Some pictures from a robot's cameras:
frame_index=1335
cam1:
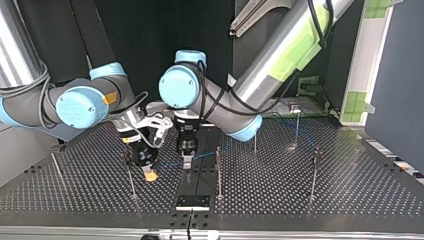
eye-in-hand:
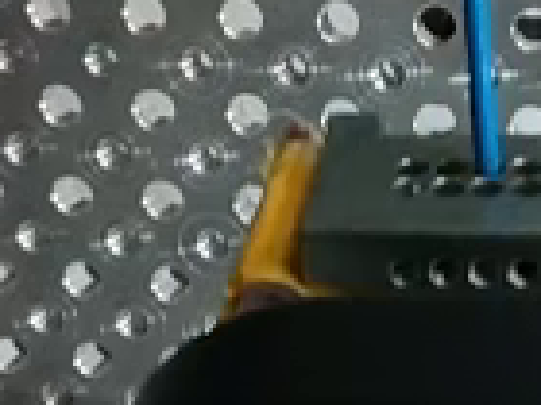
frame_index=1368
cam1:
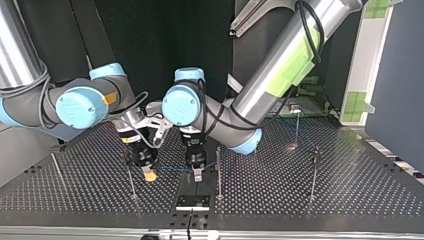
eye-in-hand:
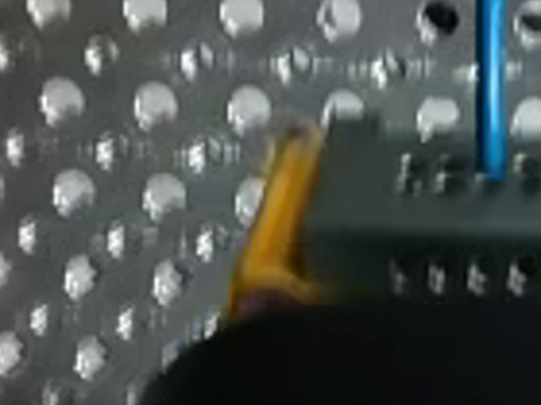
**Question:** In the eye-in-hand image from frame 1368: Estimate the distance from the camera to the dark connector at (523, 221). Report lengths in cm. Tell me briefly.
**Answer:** The depth is 10.9 centimetres.

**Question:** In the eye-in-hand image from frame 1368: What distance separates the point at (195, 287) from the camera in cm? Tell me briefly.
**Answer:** Around 26.9 centimetres.

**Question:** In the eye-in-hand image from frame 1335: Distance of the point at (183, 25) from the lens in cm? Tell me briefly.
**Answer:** About 25.1 centimetres from the camera.

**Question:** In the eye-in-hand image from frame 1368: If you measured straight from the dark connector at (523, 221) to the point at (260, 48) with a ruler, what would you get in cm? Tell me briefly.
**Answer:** Straight line: 14.5 centimetres.

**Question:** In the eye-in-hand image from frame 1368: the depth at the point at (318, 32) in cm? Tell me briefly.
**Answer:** Roughly 24.3 centimetres.

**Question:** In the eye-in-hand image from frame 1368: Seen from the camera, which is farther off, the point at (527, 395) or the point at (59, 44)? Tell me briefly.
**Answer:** The point at (59, 44) is deeper.

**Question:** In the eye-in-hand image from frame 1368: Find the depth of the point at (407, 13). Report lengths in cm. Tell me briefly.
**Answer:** Depth: 23.8 centimetres.

